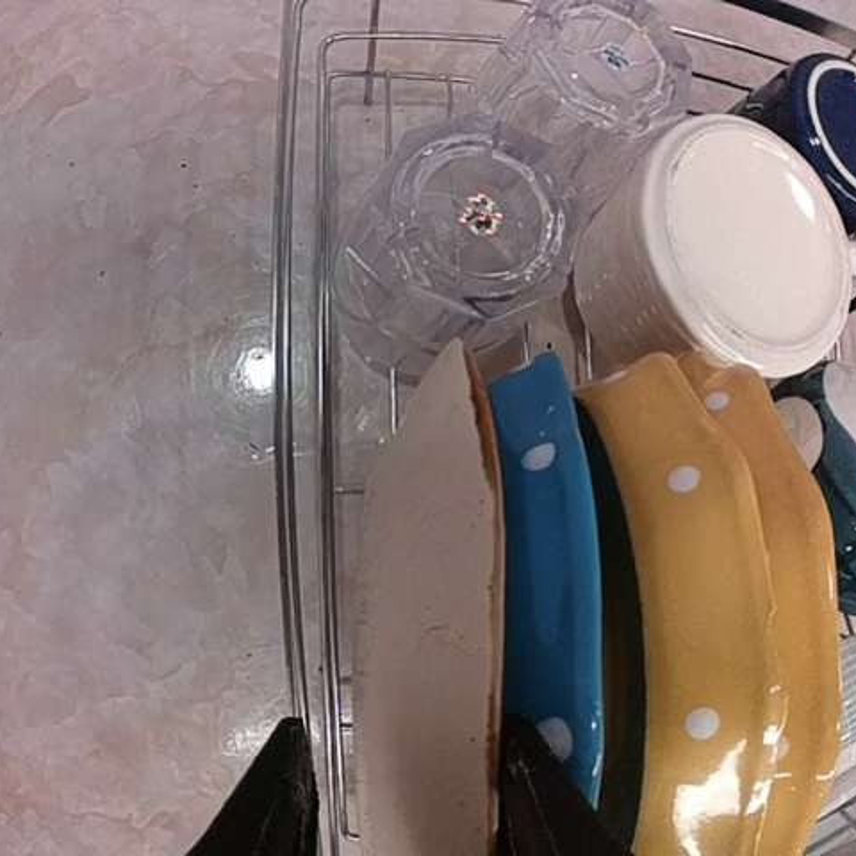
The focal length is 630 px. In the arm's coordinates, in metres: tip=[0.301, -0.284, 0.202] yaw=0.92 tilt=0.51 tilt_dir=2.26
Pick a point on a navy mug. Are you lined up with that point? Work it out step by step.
Navy mug: at (823, 106)
Where the gripper would land: (397, 726)
Gap right in the image ≈ 0.193 m
Gap up in the image ≈ 0.185 m
Image right, in the arm's axes = (cos(yaw), sin(yaw)) = (cos(0.92), sin(0.92)) = (0.606, 0.796)
Image up, in the arm's axes = (-sin(yaw), cos(yaw)) = (-0.796, 0.606)
Move = gap right × image right + gap up × image up = 0.193 × (0.606, 0.796) + 0.185 × (-0.796, 0.606) = (-0.030, 0.266) m
Goal = tip + move = (0.301, -0.284) + (-0.030, 0.266) = (0.271, -0.018) m
Length of the move = √((-0.030)² + 0.266²) = 0.268 m
Lined up (within 0.02 m)? 0.268 ≥ 0.02, so no
